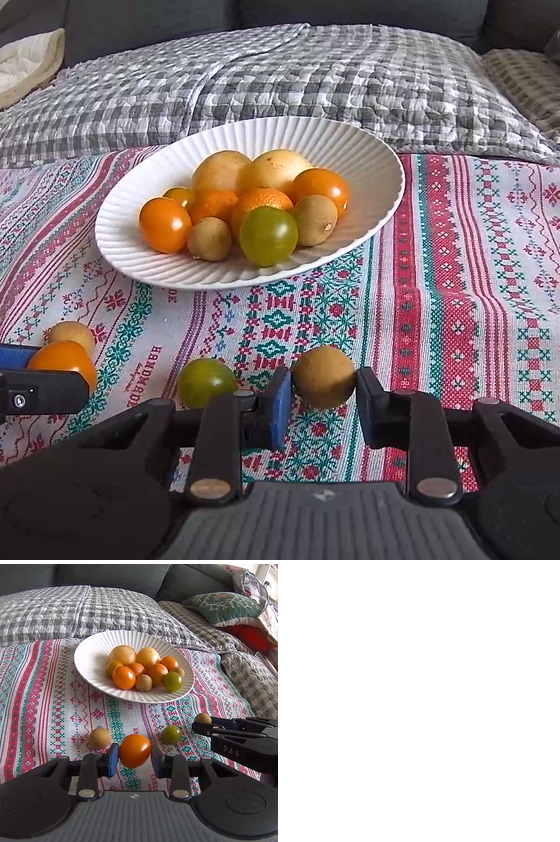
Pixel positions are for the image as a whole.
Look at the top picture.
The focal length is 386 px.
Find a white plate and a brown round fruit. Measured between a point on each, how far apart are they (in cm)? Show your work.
White plate: pixel (368, 179), depth ≈ 25.4 cm
Brown round fruit: pixel (324, 377), depth ≈ 13.6 cm
Difference in the image plane ≈ 11.0 cm
Depth difference = 25.4 - 13.6 = 11.8 cm
Distance = sqrt(difference in the image plane^2 + depth difference^2) = sqrt(11.0^2 + 11.8^2) = 16.1 cm
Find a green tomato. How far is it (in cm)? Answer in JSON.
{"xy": [206, 382], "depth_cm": 16.3}
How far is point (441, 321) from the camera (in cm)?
19.1
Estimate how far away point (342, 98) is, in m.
0.342
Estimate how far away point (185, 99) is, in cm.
36.2
